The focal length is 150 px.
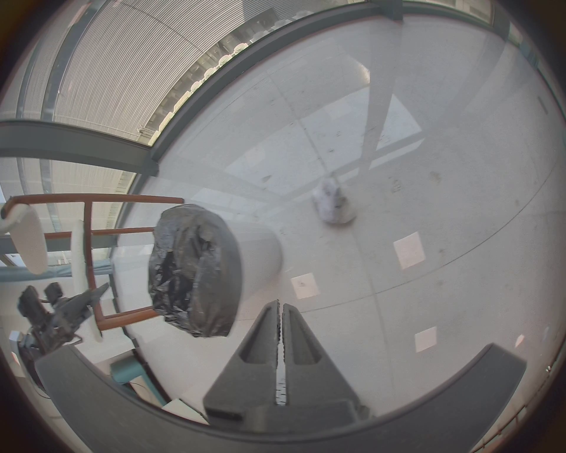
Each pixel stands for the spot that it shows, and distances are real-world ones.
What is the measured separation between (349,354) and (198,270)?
18.58 inches

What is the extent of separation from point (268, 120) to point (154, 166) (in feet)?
2.36

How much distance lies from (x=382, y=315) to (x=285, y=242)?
1.081 ft

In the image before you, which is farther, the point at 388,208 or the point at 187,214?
the point at 388,208

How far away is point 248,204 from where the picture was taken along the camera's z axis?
454mm

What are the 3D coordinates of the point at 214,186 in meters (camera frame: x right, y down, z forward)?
(-0.244, -0.140, 0.506)

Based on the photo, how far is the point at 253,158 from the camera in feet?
1.45

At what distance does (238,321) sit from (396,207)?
0.61 metres

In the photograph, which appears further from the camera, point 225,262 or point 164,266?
point 164,266

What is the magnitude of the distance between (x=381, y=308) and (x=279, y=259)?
304 millimetres

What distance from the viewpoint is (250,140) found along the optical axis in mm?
447

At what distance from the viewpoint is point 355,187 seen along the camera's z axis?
34.1cm

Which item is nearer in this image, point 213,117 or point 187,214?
point 187,214

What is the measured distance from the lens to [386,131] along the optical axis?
298mm

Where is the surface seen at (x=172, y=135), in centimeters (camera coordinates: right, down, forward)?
(-54.4, -45.0, 58.5)

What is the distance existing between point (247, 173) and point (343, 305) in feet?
1.54

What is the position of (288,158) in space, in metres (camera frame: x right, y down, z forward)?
(0.015, -0.187, 0.402)

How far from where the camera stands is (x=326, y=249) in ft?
1.23

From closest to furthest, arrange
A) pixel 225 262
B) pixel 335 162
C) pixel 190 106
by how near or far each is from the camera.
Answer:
1. pixel 225 262
2. pixel 335 162
3. pixel 190 106

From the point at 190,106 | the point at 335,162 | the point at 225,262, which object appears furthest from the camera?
the point at 190,106

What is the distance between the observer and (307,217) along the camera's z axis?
0.39 meters

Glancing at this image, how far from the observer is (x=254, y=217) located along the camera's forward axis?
1.476 feet

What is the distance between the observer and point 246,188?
455 mm
